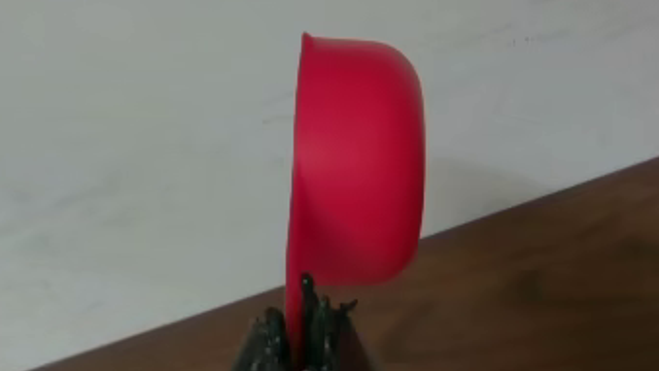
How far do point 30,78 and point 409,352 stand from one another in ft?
1.02

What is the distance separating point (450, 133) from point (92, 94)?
25.1 centimetres

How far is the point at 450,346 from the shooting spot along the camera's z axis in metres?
0.42

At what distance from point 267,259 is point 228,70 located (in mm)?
161

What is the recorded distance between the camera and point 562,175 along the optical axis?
48.5cm

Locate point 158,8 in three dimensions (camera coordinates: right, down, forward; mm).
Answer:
(-109, -112, 389)

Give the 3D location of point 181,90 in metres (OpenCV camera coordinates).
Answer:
(-0.100, -0.065, 0.419)

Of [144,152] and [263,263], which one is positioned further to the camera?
[263,263]

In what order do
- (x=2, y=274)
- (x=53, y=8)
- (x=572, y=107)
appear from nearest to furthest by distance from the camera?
(x=53, y=8) → (x=572, y=107) → (x=2, y=274)

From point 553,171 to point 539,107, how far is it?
5.6cm

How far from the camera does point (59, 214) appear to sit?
462 mm

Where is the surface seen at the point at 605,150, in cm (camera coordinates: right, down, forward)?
(20.1, -2.6, 47.5)

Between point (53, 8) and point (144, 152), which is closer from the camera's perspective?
point (53, 8)

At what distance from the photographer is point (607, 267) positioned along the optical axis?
0.42 metres

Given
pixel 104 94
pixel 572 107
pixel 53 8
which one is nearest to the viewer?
pixel 53 8

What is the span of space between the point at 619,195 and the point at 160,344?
37.2 cm

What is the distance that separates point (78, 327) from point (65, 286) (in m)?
0.04

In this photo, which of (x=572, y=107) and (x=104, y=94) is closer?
(x=104, y=94)

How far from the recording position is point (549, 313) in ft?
1.34

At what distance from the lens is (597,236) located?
1.450ft

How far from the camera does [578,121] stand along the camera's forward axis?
0.46 m

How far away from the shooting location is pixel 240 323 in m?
0.51

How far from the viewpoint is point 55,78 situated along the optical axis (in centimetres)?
40.7
